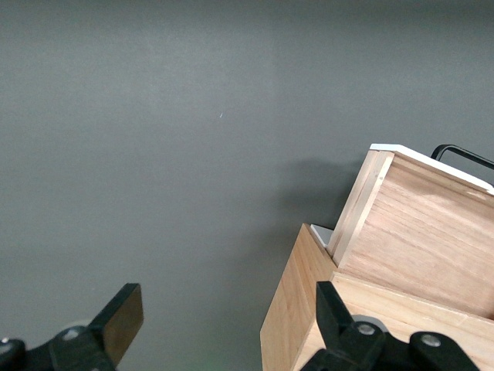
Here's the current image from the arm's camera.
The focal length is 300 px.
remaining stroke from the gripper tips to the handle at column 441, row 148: 0.258 metres
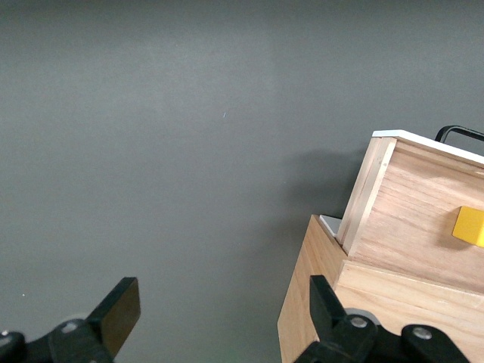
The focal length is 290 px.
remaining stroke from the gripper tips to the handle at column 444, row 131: 0.249 metres
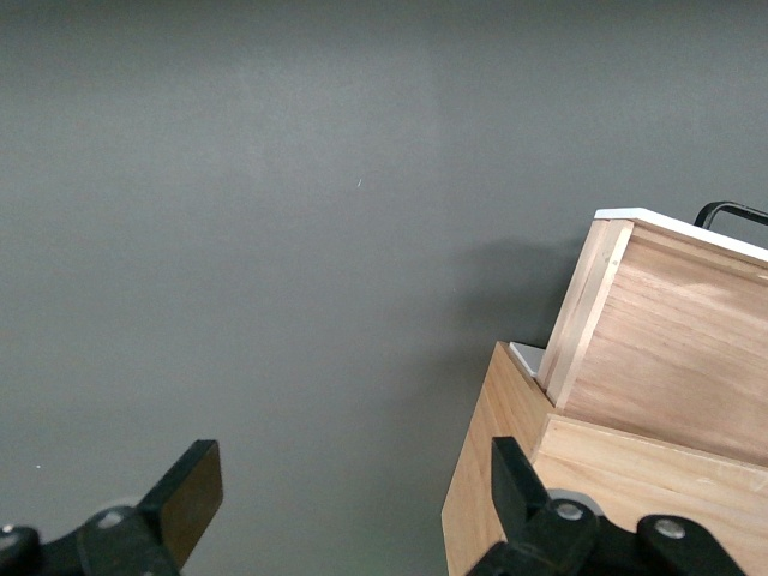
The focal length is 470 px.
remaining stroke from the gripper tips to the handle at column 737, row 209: 0.246 metres
